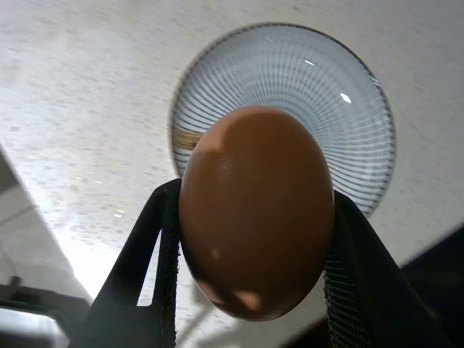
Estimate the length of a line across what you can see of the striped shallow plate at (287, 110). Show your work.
Real span: about 18.0 cm
Edge pixels: (177, 87), (396, 133)
Span in the image = sqrt((396 - 177)^2 + (133 - 87)^2) = 224 px
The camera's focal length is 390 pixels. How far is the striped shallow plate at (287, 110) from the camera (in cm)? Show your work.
Depth = focal length * real span / span in the image = 390 * 18.0 / 224 = 31.3 cm
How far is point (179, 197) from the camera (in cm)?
10.4
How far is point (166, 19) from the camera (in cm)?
32.7
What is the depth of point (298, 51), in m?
0.32
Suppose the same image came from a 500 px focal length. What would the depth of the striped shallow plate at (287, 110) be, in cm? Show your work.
Depth = focal length * real span / span in the image = 500 * 18.0 / 224 = 40.2 cm
